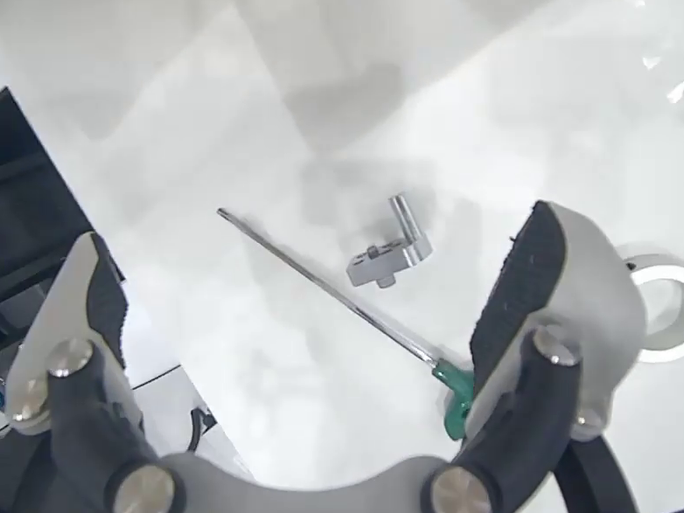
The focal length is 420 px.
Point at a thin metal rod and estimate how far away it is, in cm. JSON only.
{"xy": [381, 326], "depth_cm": 23.6}
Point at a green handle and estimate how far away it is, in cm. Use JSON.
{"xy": [459, 381], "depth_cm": 22.0}
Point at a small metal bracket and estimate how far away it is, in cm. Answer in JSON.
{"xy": [381, 262], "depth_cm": 21.1}
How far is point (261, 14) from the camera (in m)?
0.219
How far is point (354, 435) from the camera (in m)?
0.257
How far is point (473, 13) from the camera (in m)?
0.193
